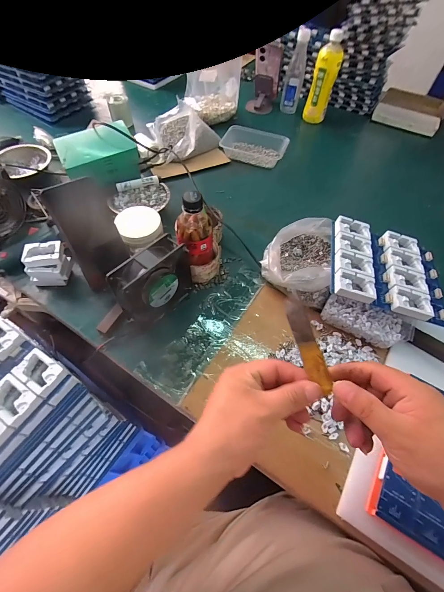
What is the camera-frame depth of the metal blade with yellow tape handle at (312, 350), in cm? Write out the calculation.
Edges: (290, 295), (325, 395)
Actual size parallel to the image plane ≈ 9.8 cm
Size in the image = √((325 − 290)² + (395 − 295)²) = 106 px
Focal length ≈ 280 px
Distance = focal length × actual size / size in the image = 280 × 9.8 / 106 = 25.9 cm
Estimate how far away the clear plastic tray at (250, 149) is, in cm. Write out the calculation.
Edges: (221, 139), (284, 154)
Actual size parallel to the image plane ≈ 17.4 cm
Size in the image = √((284 − 221)² + (154 − 139)²) = 65 px
Distance = focal length × actual size / size in the image = 280 × 17.4 / 65 = 75.0 cm
